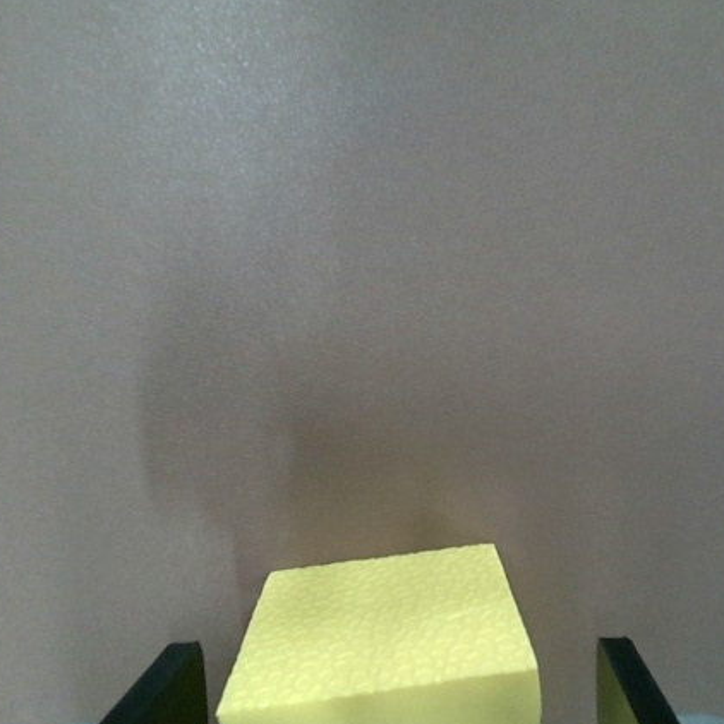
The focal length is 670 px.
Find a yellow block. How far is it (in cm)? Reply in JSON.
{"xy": [381, 697], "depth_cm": 11.5}
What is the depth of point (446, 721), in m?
0.117
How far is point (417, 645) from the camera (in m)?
0.129
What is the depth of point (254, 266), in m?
0.161
